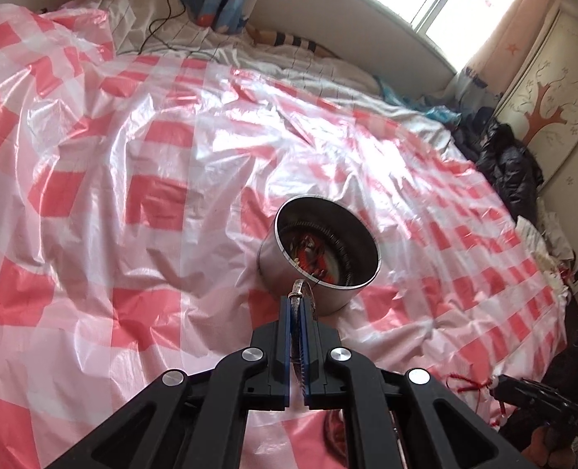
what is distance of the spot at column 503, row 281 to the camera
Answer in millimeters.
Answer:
It's 366 mm away.
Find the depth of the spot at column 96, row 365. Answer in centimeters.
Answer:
The depth is 10.2 cm.
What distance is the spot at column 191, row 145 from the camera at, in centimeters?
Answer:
It's 26.1 cm away.
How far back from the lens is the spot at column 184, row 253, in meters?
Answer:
0.192 m.
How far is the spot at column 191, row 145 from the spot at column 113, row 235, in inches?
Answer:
About 5.6 in.
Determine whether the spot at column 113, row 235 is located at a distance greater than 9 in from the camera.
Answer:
no
